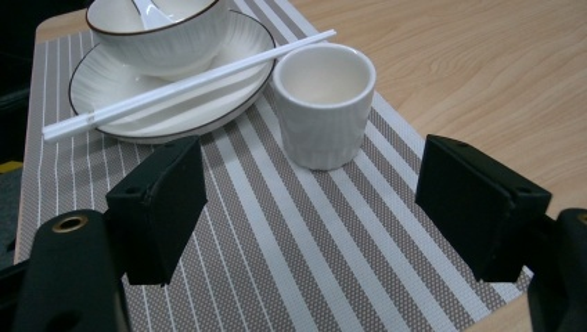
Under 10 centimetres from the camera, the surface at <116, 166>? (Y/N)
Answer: N
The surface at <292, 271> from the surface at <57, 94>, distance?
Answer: ~306 millimetres
